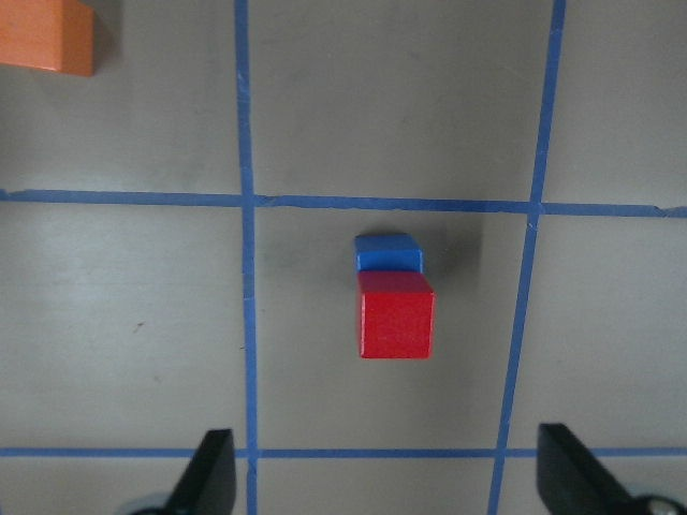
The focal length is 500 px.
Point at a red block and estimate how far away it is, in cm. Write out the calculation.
Location: (394, 299)
Edges: (396, 271), (396, 357)
Span in the image = 357 - 271 = 86 px
True span: about 6.1 cm
Distance from the camera = focal length * true span / span in the image = 500 * 6.1 / 86 = 35.5 cm
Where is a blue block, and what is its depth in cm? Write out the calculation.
Location: (390, 252)
Edges: (355, 253), (422, 253)
Span in the image = 422 - 355 = 67 px
True span: about 4.9 cm
Distance from the camera = focal length * true span / span in the image = 500 * 4.9 / 67 = 36.6 cm
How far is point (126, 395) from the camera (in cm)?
44.2
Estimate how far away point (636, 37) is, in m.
0.38
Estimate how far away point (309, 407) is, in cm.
45.3
